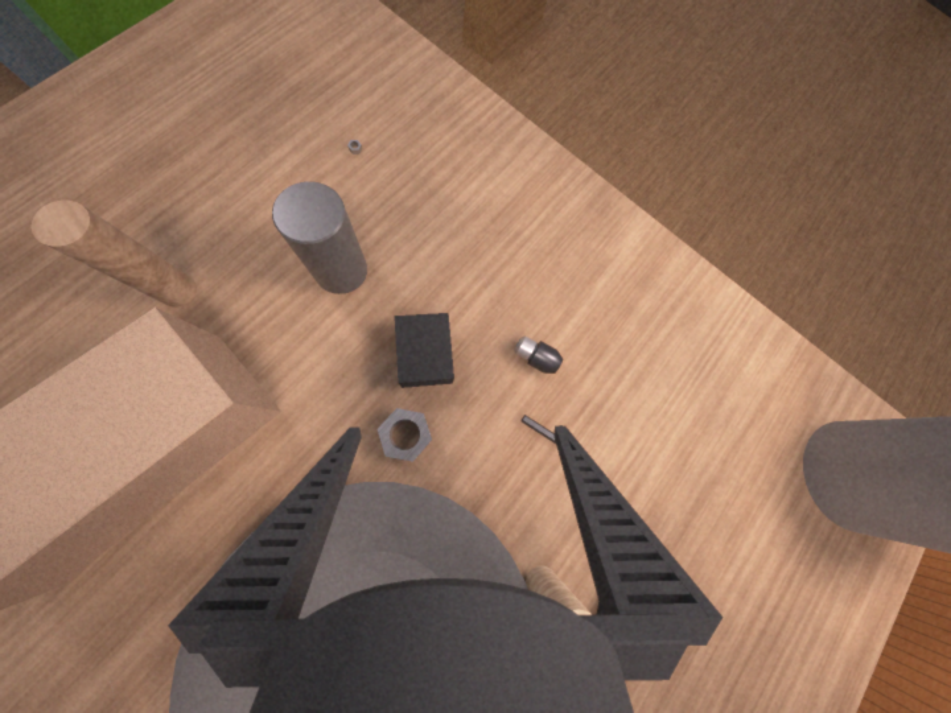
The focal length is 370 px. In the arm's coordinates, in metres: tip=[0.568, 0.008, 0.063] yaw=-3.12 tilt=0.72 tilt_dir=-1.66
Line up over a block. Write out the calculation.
Block: at (424, 350)
Going straight down, the gripper lands at: (447, 434)
Gap right in the picture ≈ -0.017 m
Gap up in the picture ≈ 0.056 m
Picture right, in the arm's axes = (cos(yaw), sin(yaw)) = (cos(-3.12), sin(-3.12)) = (-1.000, -0.022)
Picture up, in the arm's axes = (-sin(yaw), cos(yaw)) = (0.022, -1.000)
Move = gap right × picture right + gap up × picture up = -0.017 × (-1.000, -0.022) + 0.056 × (0.022, -1.000) = (0.018, -0.056) m
Goal = tip + move = (0.568, 0.008) + (0.018, -0.056) = (0.586, -0.048) m
Length of the move = √(0.018² + (-0.056)²) = 0.059 m
Lined up before moving (within 0.02 m)? 0.059 ≥ 0.02, so no
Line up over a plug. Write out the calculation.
Plug: at (539, 355)
Going straight down, the gripper lands at: (447, 434)
Gap right in the picture ≈ 0.065 m
Gap up in the picture ≈ 0.055 m
Picture right, in the arm's axes = (cos(yaw), sin(yaw)) = (cos(-3.12), sin(-3.12)) = (-1.000, -0.022)
Picture up, in the arm's axes = (-sin(yaw), cos(yaw)) = (0.022, -1.000)
Move = gap right × picture right + gap up × picture up = 0.065 × (-1.000, -0.022) + 0.055 × (0.022, -1.000) = (-0.064, -0.056) m
Goal = tip + move = (0.568, 0.008) + (-0.064, -0.056) = (0.504, -0.048) m
Length of the move = √((-0.064)² + (-0.056)²) = 0.085 m
Lined up before moving (within 0.02 m)? 0.085 ≥ 0.02, so no
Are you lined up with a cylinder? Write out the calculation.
Cylinder: at (321, 235)
Going straight down, the gripper lands at: (447, 434)
Gap right in the picture ≈ -0.074 m
Gap up in the picture ≈ 0.110 m
Picture right, in the arm's axes = (cos(yaw), sin(yaw)) = (cos(-3.12), sin(-3.12)) = (-1.000, -0.022)
Picture up, in the arm's axes = (-sin(yaw), cos(yaw)) = (0.022, -1.000)
Move = gap right × picture right + gap up × picture up = -0.074 × (-1.000, -0.022) + 0.110 × (0.022, -1.000) = (0.076, -0.108) m
Goal = tip + move = (0.568, 0.008) + (0.076, -0.108) = (0.644, -0.100) m
Length of the move = √(0.076² + (-0.108)²) = 0.132 m
Lined up (within 0.02 m)? 0.132 ≥ 0.02, so no
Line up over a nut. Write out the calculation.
Nut: at (387, 431)
Going straight down, the gripper lands at: (447, 434)
Gap right in the picture ≈ -0.041 m
Gap up in the picture ≈ 0.003 m
Picture right, in the arm's axes = (cos(yaw), sin(yaw)) = (cos(-3.12), sin(-3.12)) = (-1.000, -0.022)
Picture up, in the arm's axes = (-sin(yaw), cos(yaw)) = (0.022, -1.000)
Move = gap right × picture right + gap up × picture up = -0.041 × (-1.000, -0.022) + 0.003 × (0.022, -1.000) = (0.041, -0.002) m
Goal = tip + move = (0.568, 0.008) + (0.041, -0.002) = (0.609, 0.006) m
Length of the move = √(0.041² + (-0.002)²) = 0.041 m
Lined up before moving (within 0.02 m)? 0.041 ≥ 0.02, so no
